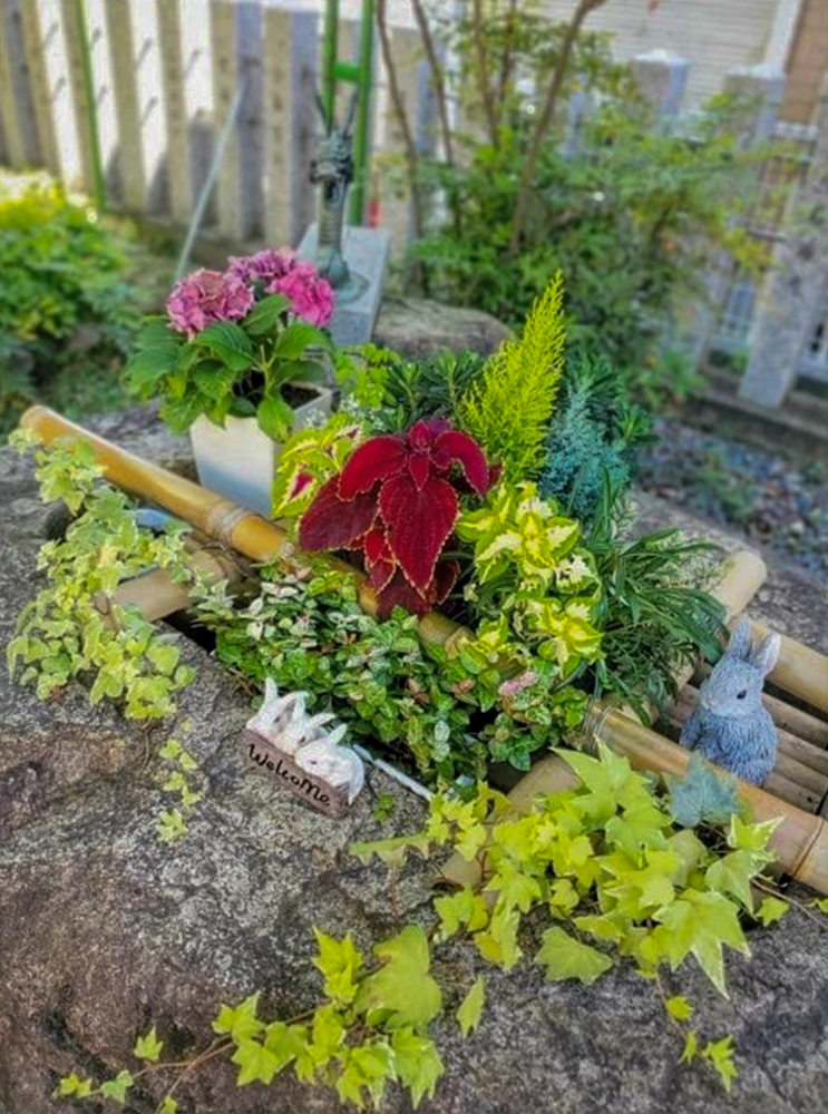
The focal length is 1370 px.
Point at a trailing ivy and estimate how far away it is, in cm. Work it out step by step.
Position in the image: (89, 590)
Opposite edges: (71, 441), (127, 715)
Size in pixels = √((127 − 71)² + (715 − 441)²) = 280 px
Physical size ≈ 26.4 cm
Distance from the camera = focal length × physical size / size in pixels = 1370 × 26.4 / 280 = 129.2 cm
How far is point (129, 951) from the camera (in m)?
1.112
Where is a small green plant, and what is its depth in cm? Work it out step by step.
Position in the image: (518, 892)
Opposite edges: (56, 1093), (775, 826)
Size in pixels = √((775 − 56)² + (1093 − 826)²) = 767 px
Physical size ≈ 60.2 cm
Distance from the camera = focal length × physical size / size in pixels = 1370 × 60.2 / 767 = 107.5 cm
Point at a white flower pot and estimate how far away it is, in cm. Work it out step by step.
Position in the image: (247, 452)
Opposite edges: (202, 484), (331, 397)
Size in pixels = √((331 − 202)² + (484 − 397)²) = 156 px
Physical size ≈ 17.6 cm
Distance from the camera = focal length × physical size / size in pixels = 1370 × 17.6 / 156 = 154.6 cm
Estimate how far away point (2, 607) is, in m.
1.367
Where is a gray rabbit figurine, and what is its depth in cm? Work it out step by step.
Position in the image: (737, 710)
Opposite edges: (732, 772), (746, 618)
Size in pixels = √((746 − 732)² + (772 − 618)²) = 155 px
Physical size ≈ 13.9 cm
Distance from the camera = focal length × physical size / size in pixels = 1370 × 13.9 / 155 = 122.9 cm
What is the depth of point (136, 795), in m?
1.212
